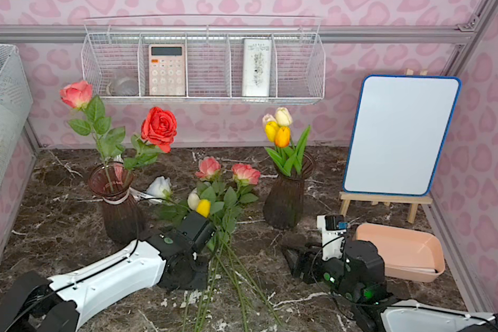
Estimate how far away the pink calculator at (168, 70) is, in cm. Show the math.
Real size ≈ 12.7 cm
Edge pixels: (168, 43), (168, 96)
Size in pixels = 96 - 43 = 53 px
Focal length ≈ 400 px
Depth = focal length * real size / size in pixels = 400 * 12.7 / 53 = 95.8 cm
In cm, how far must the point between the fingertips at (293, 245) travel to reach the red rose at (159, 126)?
41.3
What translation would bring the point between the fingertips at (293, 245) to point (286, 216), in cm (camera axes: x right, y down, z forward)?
0.3, -5.7, 9.7
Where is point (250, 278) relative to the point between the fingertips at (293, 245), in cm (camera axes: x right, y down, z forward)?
-9.2, 8.7, 4.9
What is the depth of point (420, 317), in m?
0.58
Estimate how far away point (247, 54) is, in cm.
93.8
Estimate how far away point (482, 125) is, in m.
0.99
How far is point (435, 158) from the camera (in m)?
0.95
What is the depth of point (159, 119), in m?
0.74
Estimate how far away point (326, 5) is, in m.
0.94
